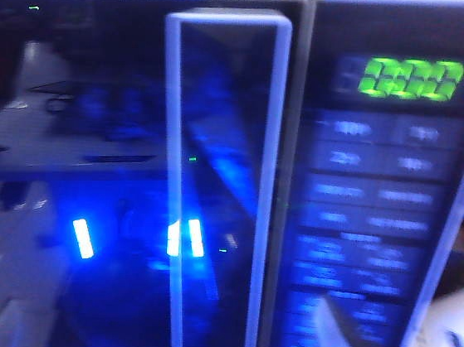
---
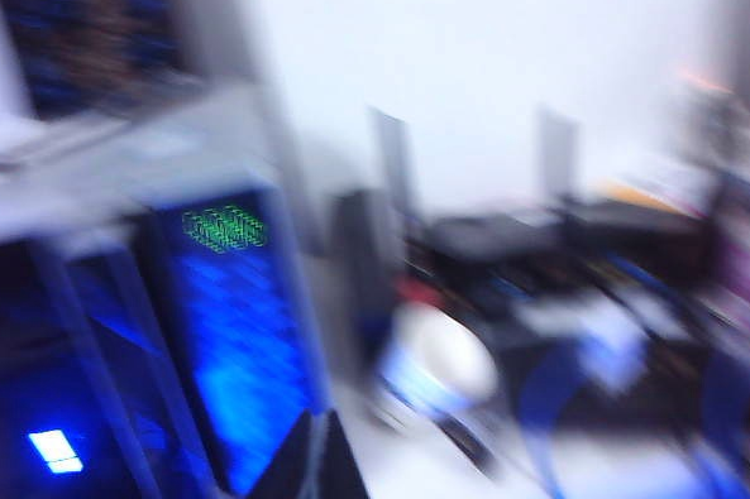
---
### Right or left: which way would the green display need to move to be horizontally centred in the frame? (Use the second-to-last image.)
left

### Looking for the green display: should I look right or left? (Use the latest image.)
left

